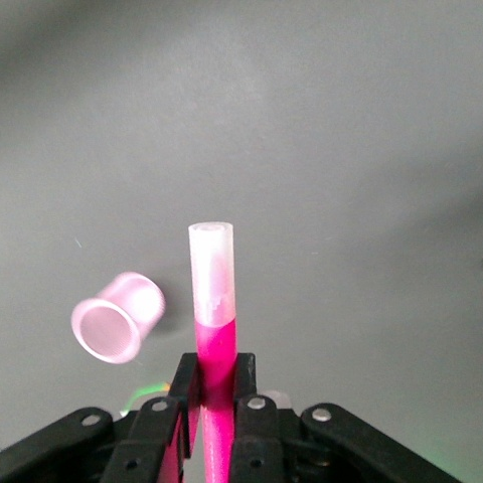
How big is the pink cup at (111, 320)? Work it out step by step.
Physical size ≈ 12.6 cm
Endpoints: (90, 353), (142, 275)
Apparent size = √((142 − 90)² + (353 − 275)²) = 94 px
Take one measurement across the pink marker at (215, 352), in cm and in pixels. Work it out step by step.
Physical size ≈ 1.5 cm
Endpoints: (198, 353), (236, 351)
Apparent size = √((236 − 198)² + (353 − 351)²) = 38 px
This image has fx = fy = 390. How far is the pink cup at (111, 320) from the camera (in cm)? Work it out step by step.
Distance = focal length × physical size / apparent size = 390 × 12.6 / 94 = 52.3 cm
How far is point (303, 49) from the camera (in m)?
0.438
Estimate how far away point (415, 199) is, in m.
0.467
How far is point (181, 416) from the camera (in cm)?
12.3
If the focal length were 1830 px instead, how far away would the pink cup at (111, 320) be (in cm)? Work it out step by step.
Distance = focal length × physical size / apparent size = 1830 × 12.6 / 94 = 245.3 cm
